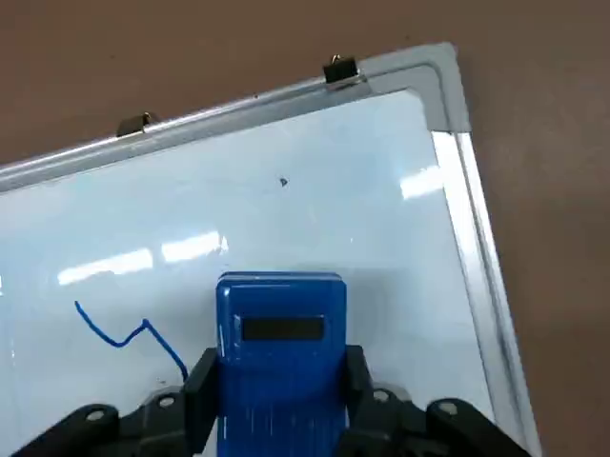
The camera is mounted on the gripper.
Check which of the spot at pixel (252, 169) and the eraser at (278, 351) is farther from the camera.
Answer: The spot at pixel (252, 169)
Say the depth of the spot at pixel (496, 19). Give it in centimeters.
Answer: About 18.9 centimetres
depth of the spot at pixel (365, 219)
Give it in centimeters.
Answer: About 18.6 centimetres
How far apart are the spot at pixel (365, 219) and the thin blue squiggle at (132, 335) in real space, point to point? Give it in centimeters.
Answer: About 14.6 centimetres
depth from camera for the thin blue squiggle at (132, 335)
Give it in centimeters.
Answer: About 20.8 centimetres
